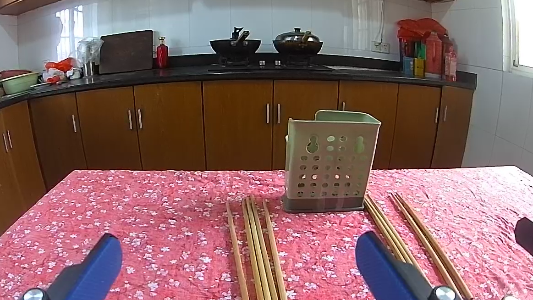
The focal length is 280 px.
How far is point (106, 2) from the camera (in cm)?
173.4
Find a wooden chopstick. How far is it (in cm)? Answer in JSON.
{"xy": [453, 274], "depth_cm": 25.0}
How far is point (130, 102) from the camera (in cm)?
144.8
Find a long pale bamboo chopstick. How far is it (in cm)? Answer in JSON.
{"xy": [232, 230], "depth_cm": 36.9}
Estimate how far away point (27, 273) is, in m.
0.256
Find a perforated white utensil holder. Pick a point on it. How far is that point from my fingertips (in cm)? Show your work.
Where the fingertips would meet: at (240, 231), depth ≈ 13.1 cm
Perforated white utensil holder: at (329, 158), depth ≈ 38.6 cm
Forward = object depth - fingertip depth = 38.6 - 13.1 = 25.5 cm
Right of the fingertips ≈ 12.6 cm
Down from the fingertips ≈ -3.5 cm
Total distance = sqrt(forward^2 + right^2 + down^2) = sqrt(25.5^2 + 12.6^2 + (-3.5)^2) = 28.7 cm
